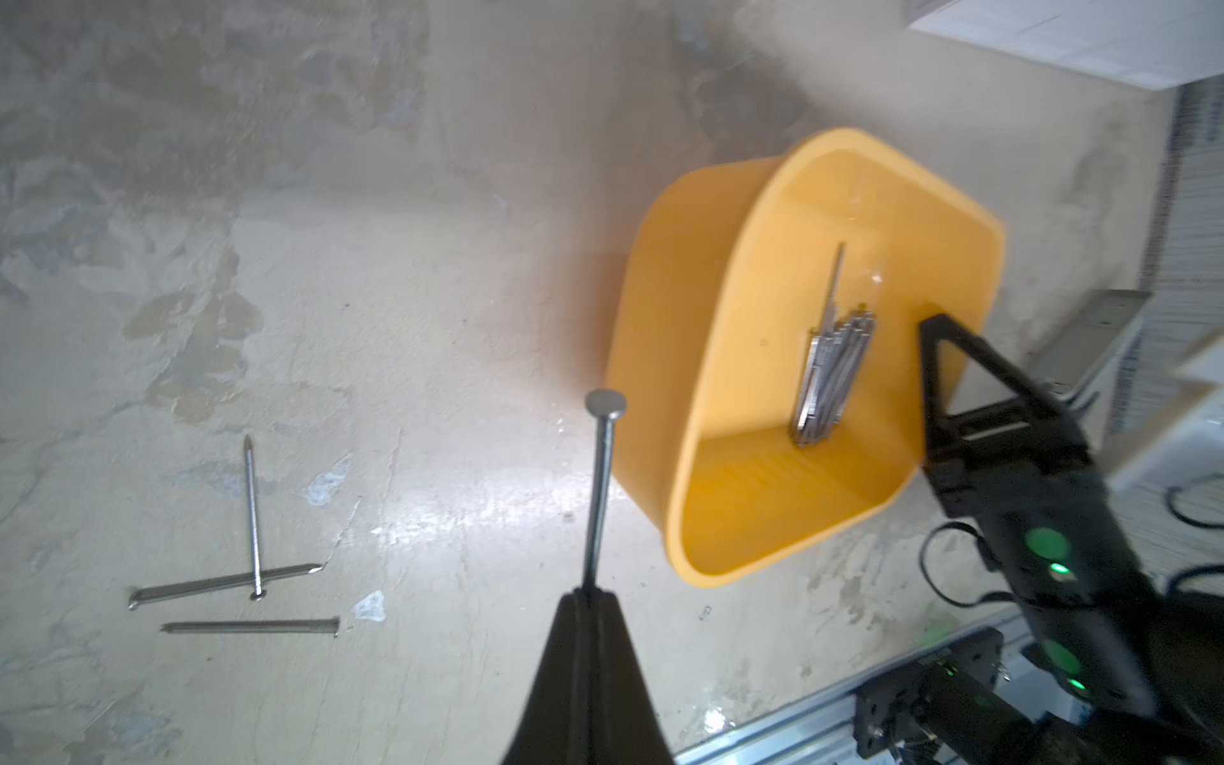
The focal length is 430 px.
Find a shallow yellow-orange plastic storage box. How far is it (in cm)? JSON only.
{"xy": [746, 227], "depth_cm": 13.0}
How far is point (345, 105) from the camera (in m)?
0.189
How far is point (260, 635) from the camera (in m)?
0.214
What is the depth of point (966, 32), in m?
0.294
